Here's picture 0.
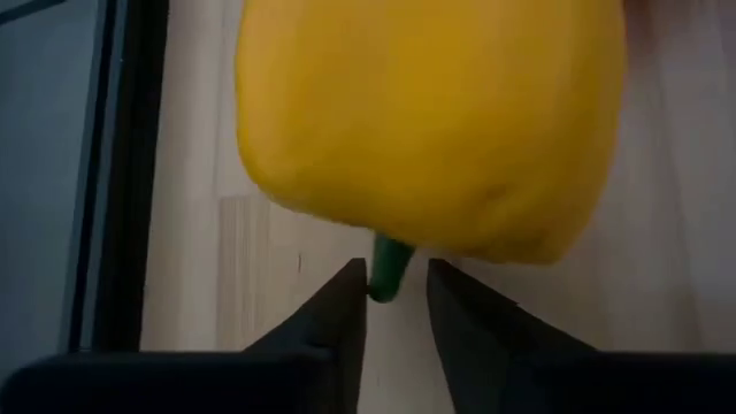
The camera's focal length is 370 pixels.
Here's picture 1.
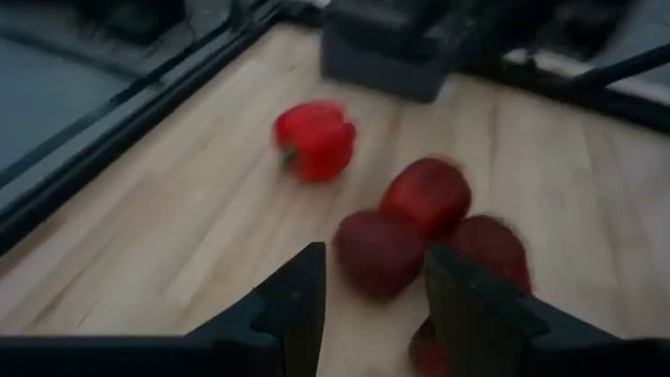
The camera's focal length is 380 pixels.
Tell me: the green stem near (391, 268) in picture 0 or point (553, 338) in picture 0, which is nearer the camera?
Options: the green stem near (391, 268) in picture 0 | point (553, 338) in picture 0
point (553, 338) in picture 0
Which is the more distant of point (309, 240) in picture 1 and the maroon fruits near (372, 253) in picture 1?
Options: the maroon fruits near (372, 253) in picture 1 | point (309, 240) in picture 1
point (309, 240) in picture 1
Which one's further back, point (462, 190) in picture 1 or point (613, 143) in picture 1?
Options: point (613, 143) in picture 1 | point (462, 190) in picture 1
point (613, 143) in picture 1
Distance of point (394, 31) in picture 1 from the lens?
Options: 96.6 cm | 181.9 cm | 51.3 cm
51.3 cm
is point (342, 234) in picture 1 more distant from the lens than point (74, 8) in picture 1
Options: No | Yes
No
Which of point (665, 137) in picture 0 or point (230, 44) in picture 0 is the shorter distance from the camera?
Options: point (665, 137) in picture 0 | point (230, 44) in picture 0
point (665, 137) in picture 0
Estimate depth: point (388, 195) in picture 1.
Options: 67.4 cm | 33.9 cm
33.9 cm
